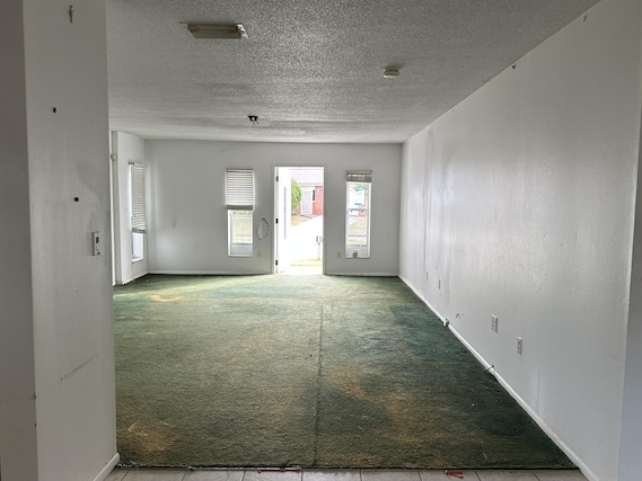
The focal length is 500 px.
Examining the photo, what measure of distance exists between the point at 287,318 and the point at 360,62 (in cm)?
301

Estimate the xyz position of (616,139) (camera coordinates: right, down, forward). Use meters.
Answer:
(1.29, -0.44, 2.20)

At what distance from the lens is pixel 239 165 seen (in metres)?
8.44

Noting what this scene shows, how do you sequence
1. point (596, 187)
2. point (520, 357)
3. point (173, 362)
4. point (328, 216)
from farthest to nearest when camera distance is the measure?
point (328, 216), point (173, 362), point (520, 357), point (596, 187)

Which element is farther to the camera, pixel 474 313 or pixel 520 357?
pixel 474 313

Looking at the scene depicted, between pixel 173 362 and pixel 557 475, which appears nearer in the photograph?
pixel 557 475

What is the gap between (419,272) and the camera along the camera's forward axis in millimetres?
6850

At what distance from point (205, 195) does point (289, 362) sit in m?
5.08

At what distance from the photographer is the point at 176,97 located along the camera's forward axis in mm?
4722

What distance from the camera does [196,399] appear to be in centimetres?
326

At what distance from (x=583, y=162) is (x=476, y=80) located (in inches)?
66.0

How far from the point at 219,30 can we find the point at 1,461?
227 cm

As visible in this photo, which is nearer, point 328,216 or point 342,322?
point 342,322

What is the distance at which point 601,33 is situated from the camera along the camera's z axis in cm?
234

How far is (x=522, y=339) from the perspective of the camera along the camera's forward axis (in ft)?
10.5

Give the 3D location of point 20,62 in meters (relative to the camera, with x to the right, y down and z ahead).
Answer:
(-1.04, -0.62, 1.75)

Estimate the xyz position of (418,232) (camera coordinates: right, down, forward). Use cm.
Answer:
(134, -11, 693)

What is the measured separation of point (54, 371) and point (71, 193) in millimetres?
719

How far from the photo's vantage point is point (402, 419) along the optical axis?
2.99 meters

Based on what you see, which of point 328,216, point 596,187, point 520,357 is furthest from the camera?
point 328,216

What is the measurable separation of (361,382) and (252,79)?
96.5 inches

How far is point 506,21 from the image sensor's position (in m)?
2.63

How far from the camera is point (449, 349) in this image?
441 cm
